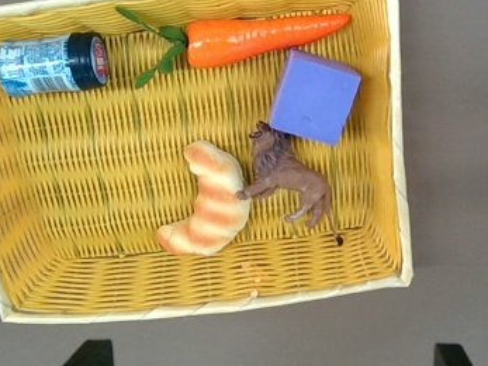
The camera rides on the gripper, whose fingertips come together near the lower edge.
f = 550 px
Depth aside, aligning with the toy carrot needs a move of 71 mm left and 120 mm up.
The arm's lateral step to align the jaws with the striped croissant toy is 75 mm left.
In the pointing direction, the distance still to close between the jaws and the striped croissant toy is 340 mm.
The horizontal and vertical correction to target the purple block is 15 mm right and 83 mm up.
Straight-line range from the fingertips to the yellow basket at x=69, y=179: 427 mm.
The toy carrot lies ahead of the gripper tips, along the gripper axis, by 307 mm.
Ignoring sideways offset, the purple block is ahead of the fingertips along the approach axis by 292 mm.
